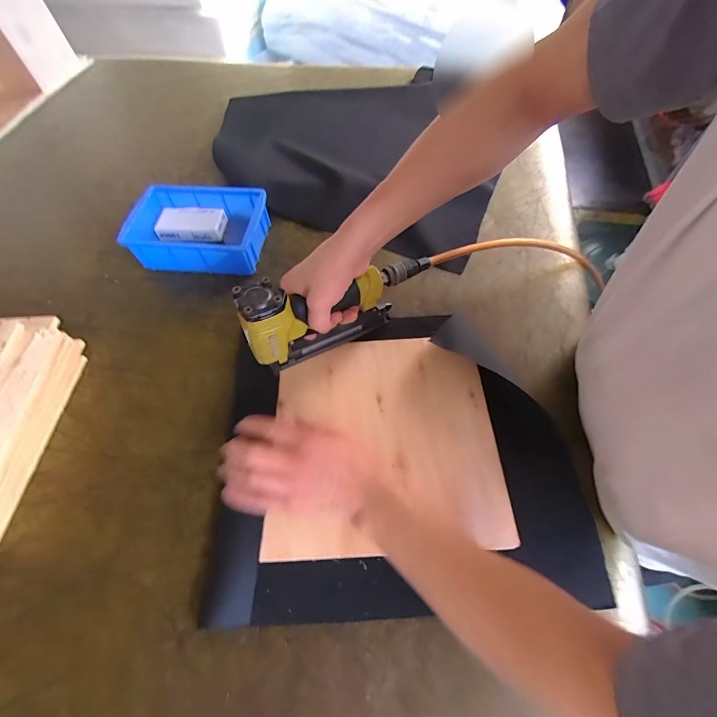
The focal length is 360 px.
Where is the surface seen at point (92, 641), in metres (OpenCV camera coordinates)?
(-0.259, 0.277, 0.352)

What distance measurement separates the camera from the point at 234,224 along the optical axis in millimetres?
613

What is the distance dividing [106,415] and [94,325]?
150 mm

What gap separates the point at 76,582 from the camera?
1.230 ft

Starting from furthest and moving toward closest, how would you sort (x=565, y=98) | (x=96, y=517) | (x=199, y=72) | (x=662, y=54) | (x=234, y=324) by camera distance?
1. (x=199, y=72)
2. (x=234, y=324)
3. (x=96, y=517)
4. (x=565, y=98)
5. (x=662, y=54)

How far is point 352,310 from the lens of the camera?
0.44 metres

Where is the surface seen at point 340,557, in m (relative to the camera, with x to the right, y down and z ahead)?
(-0.019, 0.209, 0.379)

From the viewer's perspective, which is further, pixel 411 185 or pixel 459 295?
pixel 459 295

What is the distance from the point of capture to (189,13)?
150.0cm

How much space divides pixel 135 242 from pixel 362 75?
0.72 metres

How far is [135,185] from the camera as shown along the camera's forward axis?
69.6 centimetres

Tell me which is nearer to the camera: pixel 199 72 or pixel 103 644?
pixel 103 644

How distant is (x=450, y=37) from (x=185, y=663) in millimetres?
2340

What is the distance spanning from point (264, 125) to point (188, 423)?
23.89 inches

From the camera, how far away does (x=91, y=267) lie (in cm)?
58.0

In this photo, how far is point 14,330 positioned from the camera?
0.42 metres

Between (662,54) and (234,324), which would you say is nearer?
(662,54)

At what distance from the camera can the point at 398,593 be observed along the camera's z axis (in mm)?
363

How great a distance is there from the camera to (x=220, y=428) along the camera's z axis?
1.489 ft

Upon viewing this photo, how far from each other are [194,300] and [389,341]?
0.30 m

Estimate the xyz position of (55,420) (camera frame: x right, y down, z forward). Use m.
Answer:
(-0.384, 0.079, 0.457)

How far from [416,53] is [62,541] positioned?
2239 millimetres

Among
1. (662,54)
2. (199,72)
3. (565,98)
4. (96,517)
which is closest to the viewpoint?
(662,54)
